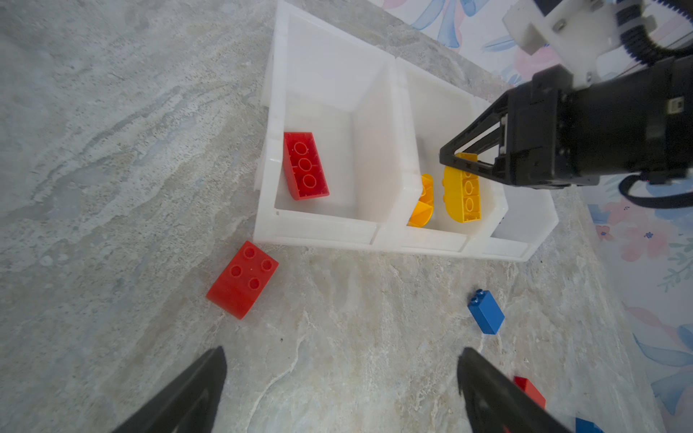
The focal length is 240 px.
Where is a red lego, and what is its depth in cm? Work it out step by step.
Pixel: (239, 284)
Edge pixels: (226, 268), (260, 292)
Size in the image = √((260 - 226)² + (292 - 268)²) = 42 px
True size ≈ 3.0 cm
Distance = focal length · true size / size in the image = 240 · 3.0 / 42 = 17.1 cm
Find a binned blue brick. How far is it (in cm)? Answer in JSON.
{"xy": [487, 313], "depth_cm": 29.6}
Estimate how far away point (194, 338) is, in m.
0.178
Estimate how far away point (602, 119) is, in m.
0.148
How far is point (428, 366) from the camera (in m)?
0.258
